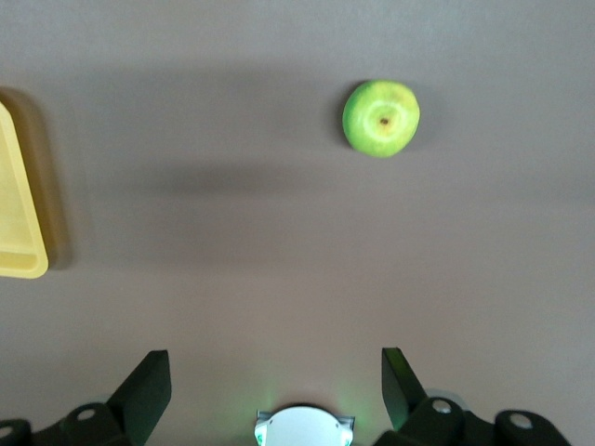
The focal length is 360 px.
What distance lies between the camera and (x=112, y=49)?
0.408 m

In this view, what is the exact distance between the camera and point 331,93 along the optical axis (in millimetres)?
419

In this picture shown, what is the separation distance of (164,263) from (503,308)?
1.699ft

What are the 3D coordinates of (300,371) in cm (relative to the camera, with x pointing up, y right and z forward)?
(-25.6, 0.2, 62.6)

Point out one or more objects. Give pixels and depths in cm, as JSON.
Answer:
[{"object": "apple", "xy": [381, 117], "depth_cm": 36.2}]

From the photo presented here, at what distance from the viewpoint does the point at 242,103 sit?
42.9 centimetres

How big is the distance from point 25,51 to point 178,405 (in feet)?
2.034

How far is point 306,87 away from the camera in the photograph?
41.7cm

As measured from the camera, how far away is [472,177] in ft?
1.489

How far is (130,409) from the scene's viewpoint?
0.115 m

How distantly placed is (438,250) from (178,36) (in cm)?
42.5

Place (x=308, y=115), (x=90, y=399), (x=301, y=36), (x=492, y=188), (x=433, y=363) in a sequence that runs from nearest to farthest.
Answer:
(x=301, y=36) < (x=308, y=115) < (x=492, y=188) < (x=433, y=363) < (x=90, y=399)

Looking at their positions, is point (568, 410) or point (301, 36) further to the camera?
point (568, 410)

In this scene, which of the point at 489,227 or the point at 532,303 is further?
the point at 532,303

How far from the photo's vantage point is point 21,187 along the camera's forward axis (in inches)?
17.97

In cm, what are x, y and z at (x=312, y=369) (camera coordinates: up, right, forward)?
(-25.1, 2.2, 62.2)

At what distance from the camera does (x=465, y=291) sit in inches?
20.97

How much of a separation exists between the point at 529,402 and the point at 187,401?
0.624 meters
